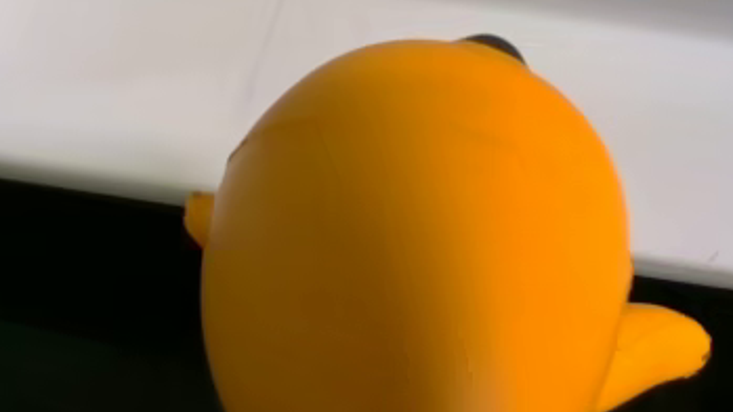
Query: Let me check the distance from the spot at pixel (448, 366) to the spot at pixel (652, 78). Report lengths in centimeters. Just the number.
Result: 28.0
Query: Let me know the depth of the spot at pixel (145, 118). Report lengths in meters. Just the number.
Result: 0.285
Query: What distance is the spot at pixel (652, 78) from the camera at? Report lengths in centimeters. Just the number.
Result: 30.9
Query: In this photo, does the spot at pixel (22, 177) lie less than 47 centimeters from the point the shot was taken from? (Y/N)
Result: Y
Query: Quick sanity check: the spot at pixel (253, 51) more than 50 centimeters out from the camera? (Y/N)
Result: N
